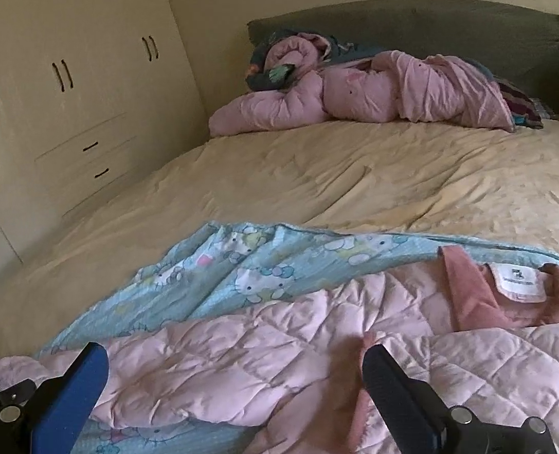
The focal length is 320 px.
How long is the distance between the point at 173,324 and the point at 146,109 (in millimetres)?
2175

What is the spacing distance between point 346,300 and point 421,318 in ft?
0.320

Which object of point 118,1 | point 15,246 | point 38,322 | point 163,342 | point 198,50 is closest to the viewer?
point 163,342

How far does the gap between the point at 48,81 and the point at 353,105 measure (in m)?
1.780

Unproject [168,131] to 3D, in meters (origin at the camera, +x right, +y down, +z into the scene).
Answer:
(-0.856, -0.783, 2.337)

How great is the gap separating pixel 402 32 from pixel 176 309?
1825 millimetres

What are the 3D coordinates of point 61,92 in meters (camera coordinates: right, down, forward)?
(-1.334, -0.917, 1.533)

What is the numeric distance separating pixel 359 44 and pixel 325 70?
17.72 inches

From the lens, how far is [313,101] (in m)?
1.292

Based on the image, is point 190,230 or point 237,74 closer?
point 190,230

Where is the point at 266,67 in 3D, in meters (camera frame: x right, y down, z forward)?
(-0.043, -0.804, 1.447)

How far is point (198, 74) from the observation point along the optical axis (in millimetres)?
2452

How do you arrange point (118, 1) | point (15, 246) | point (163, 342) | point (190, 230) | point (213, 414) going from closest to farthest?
point (213, 414) → point (163, 342) → point (190, 230) → point (15, 246) → point (118, 1)

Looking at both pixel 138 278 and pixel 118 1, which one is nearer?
pixel 138 278

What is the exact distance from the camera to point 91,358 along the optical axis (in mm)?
88

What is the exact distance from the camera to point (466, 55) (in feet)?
4.321

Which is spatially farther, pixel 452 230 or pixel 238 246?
pixel 238 246

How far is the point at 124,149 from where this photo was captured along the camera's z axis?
6.596ft

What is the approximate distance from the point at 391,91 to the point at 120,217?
1.087m

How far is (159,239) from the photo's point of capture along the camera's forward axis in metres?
0.705

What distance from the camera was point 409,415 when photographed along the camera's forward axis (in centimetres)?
7.3

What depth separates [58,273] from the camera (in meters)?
0.669

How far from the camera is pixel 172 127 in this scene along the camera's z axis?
2365 millimetres
